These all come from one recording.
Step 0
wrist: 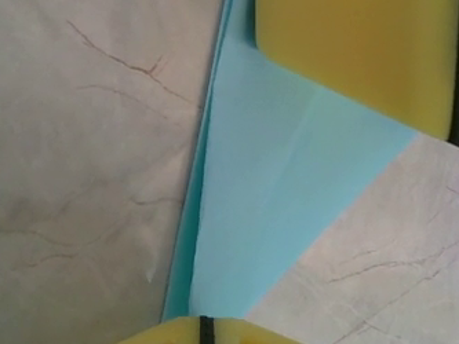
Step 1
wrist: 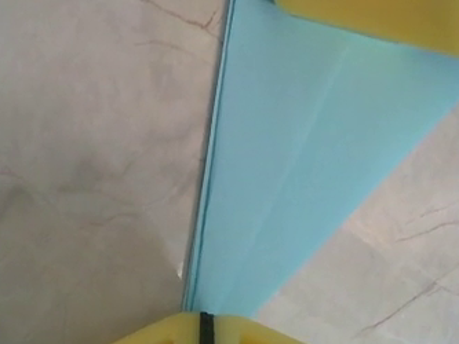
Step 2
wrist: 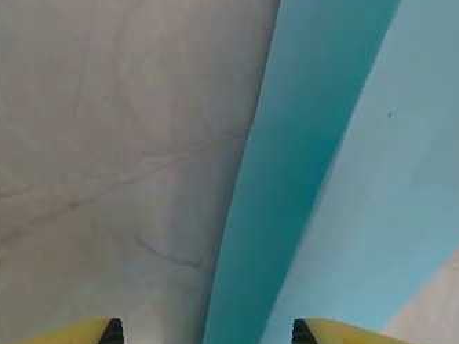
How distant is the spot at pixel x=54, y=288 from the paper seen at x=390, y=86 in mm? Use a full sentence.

Between the paper seen at x=390, y=86 and the spot at pixel x=54, y=288, the distance is 94 mm.

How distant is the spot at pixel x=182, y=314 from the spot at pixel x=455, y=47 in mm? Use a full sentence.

The direct distance between the spot at pixel x=455, y=47 and the spot at pixel x=182, y=314 works out to 103 mm.

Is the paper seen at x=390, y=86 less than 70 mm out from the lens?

no

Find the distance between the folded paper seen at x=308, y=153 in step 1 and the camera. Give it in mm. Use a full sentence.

The camera's distance to the folded paper seen at x=308, y=153 in step 1 comes out to 106 mm.

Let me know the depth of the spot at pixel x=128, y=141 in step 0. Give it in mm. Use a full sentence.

The camera's distance to the spot at pixel x=128, y=141 in step 0 comes out to 90 mm.

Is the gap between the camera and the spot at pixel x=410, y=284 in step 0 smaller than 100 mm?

no

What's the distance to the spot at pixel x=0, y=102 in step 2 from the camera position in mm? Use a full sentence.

The range from the camera to the spot at pixel x=0, y=102 in step 2 is 93 mm.

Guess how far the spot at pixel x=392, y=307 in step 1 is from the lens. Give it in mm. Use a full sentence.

The range from the camera to the spot at pixel x=392, y=307 in step 1 is 129 mm.

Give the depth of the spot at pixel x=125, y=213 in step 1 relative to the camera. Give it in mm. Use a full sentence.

The distance from the camera to the spot at pixel x=125, y=213 in step 1 is 85 mm.

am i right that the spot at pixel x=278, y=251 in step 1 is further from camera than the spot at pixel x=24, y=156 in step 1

yes

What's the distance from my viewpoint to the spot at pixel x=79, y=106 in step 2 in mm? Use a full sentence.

The camera's distance to the spot at pixel x=79, y=106 in step 2 comes out to 100 mm.

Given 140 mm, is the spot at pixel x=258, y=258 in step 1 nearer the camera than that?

yes

